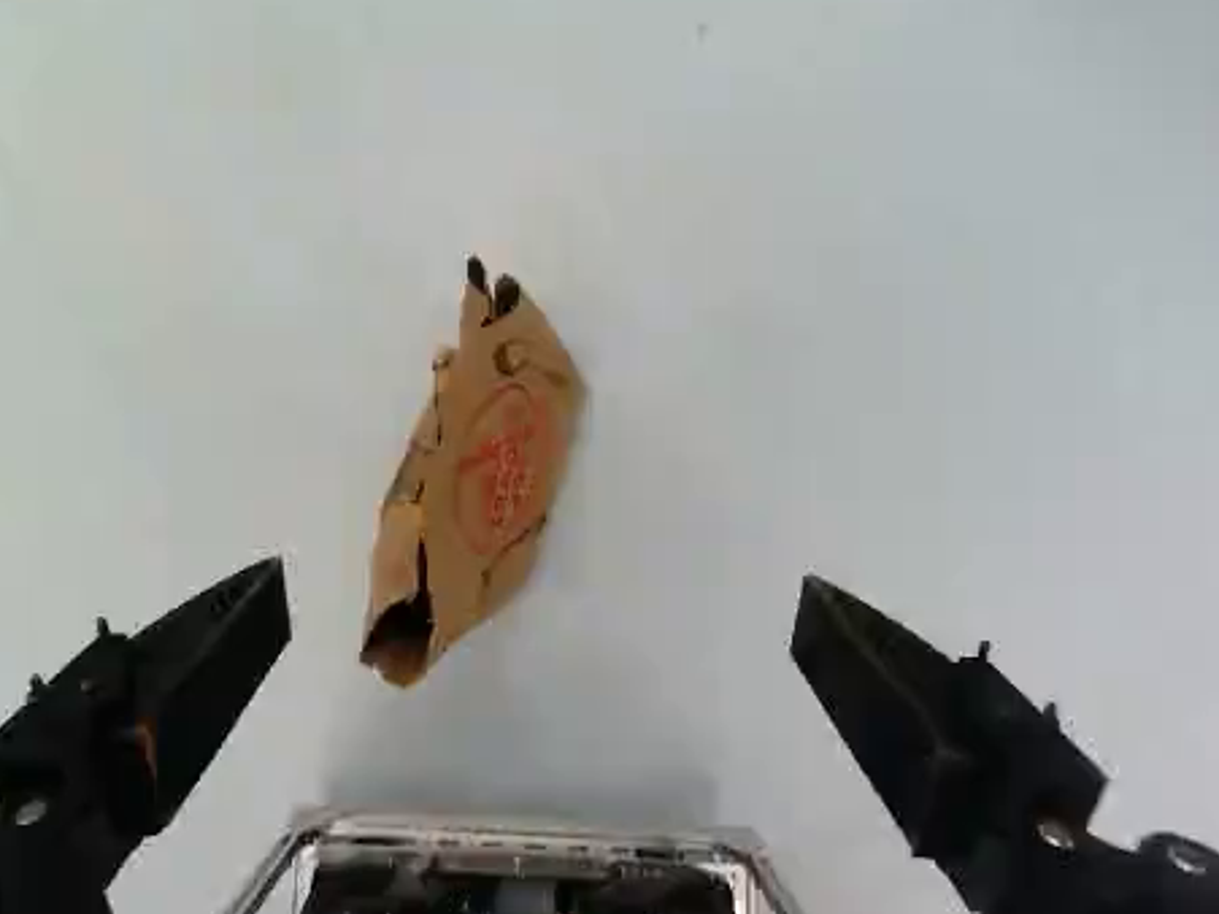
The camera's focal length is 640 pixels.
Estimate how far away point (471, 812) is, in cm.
81.5
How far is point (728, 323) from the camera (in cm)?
86.8
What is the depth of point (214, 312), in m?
0.88
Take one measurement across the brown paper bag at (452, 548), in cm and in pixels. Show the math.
Actual size ≈ 34.1 cm
Edges: (404, 684), (537, 310)
Apparent size = √((537 − 404)² + (684 − 310)²) = 397 px
